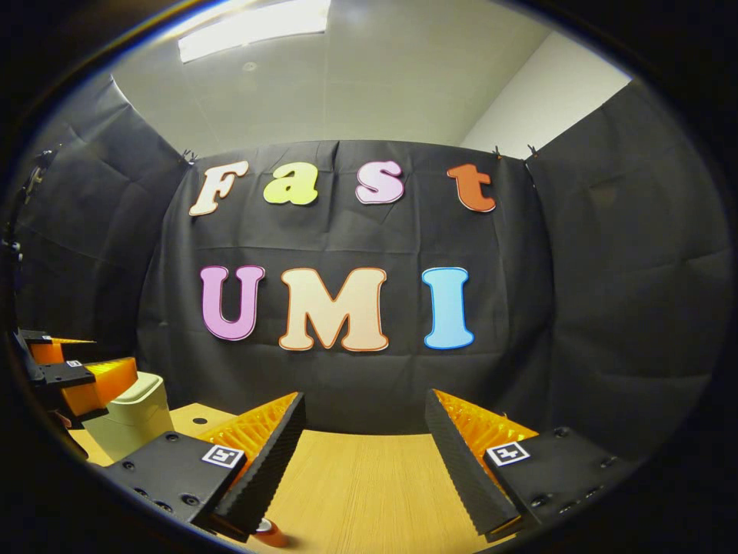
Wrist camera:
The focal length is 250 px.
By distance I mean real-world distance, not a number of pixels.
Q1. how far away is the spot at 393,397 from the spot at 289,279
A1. The 3D distance between the spot at 289,279 and the spot at 393,397 comes to 55.7 cm.

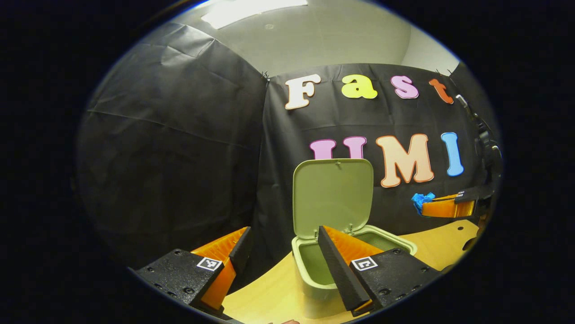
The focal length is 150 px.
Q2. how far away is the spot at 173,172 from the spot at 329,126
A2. The 3D distance between the spot at 329,126 and the spot at 173,172 comes to 78.1 cm.

